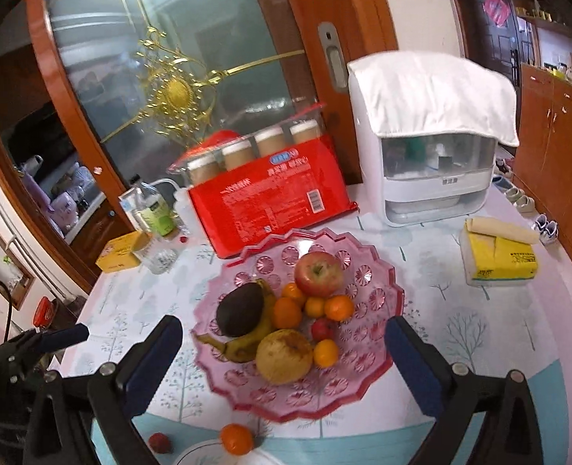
Input: depth from camera for the spot at column 282, row 111
Roughly is fine. Use a full sentence.
Output: The camera's distance to the spot at column 282, row 111 comes out to 50 cm.
Input: Work out whether the spot at column 420, row 426 or the spot at column 464, row 171 is the more distant one. Use a full sentence.
Output: Looking at the spot at column 420, row 426 and the spot at column 464, row 171, the one further back is the spot at column 464, row 171.
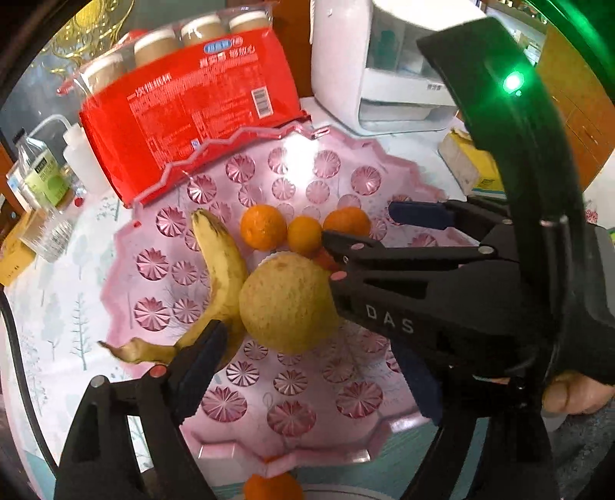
Input: depth from camera for the spot at column 165, row 111
Roughly is fine. Use a full sentence.
Output: The camera's distance to the spot at column 165, row 111 comes out to 19 cm.
Input: Work out whether the spot at column 164, row 160 or the spot at column 259, row 356 is the more distant one. Use a full sentence.
Output: Looking at the spot at column 164, row 160 and the spot at column 259, row 356, the one further back is the spot at column 164, row 160.
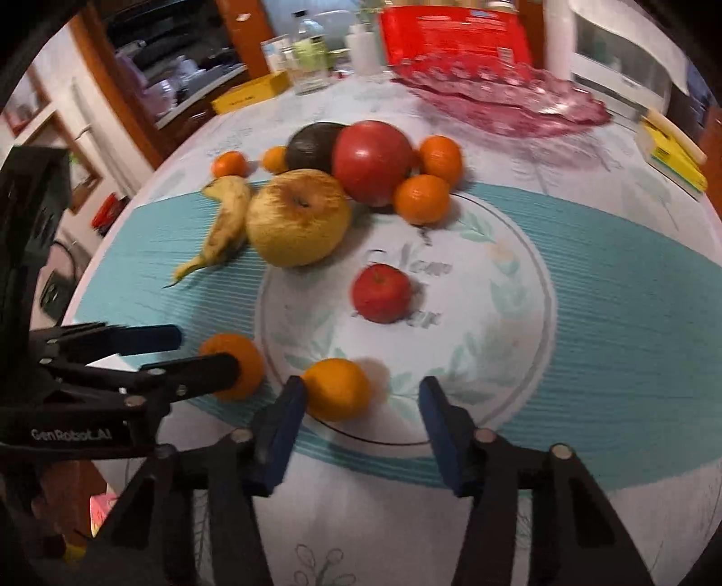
Input: depth from camera for the spot at column 357, row 503
Roughly is fine. Use a full sentence.
Output: The camera's distance to the spot at column 357, row 503 comes out to 12 cm.
Input: Work out whether the spot at column 462, row 530 or the spot at column 478, row 448 is the more distant one. Use a full sentence.
Output: Looking at the spot at column 462, row 530 and the spot at column 478, row 448, the one further back is the spot at column 462, row 530.
